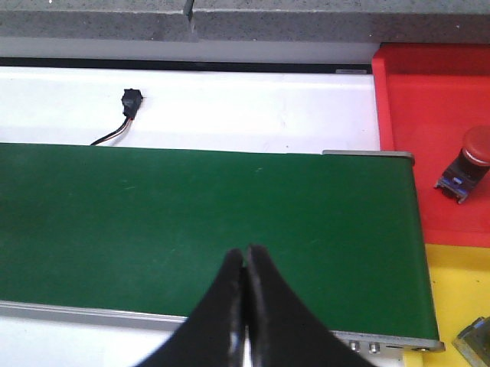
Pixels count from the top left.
<question>If you ran np.flipud on the photo, which side would the red tray near x=432, y=87 appear on, right or left?</question>
<answer>right</answer>
<question>For the longest reach from an image edge to the red button near x=477, y=137, should the arm enter from the right or left edge?</question>
<answer>left</answer>
